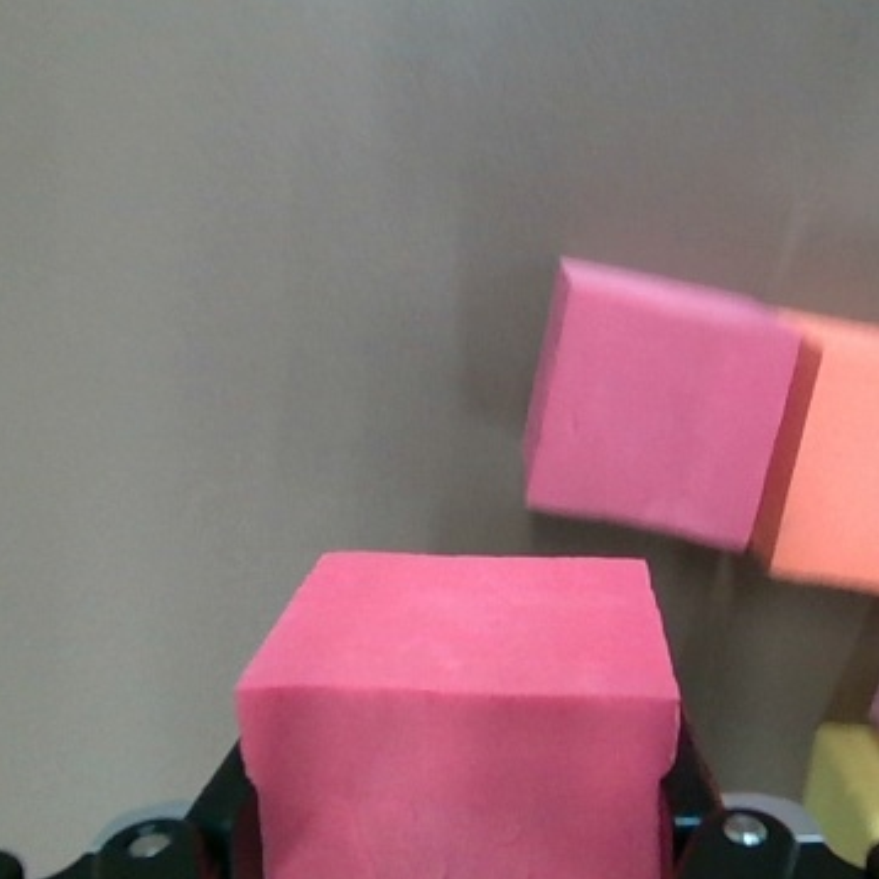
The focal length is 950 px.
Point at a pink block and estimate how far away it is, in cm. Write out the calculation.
Position in the image: (460, 723)
Edges: (246, 766), (669, 766)
Size in the image = 669 - 246 = 423 px
Real size: about 5.8 cm
Distance = focal length * real size / size in the image = 950 * 5.8 / 423 = 13.0 cm
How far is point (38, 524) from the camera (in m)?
0.304
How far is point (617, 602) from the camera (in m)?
0.155
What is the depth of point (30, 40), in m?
0.270
